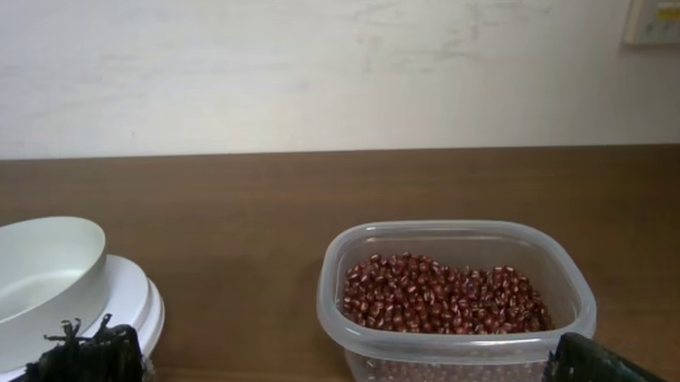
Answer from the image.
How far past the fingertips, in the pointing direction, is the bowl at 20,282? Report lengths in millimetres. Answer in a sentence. Depth-wise, along the approach, the bowl at 20,282 lies in front of the fingers by 190 millimetres.
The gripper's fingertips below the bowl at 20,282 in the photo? Yes.
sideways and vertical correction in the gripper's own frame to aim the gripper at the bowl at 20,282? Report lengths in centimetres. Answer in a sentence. To line the gripper up with the bowl at 20,282 in its own frame, it should move 25.1 centimetres left and 12.1 centimetres down.
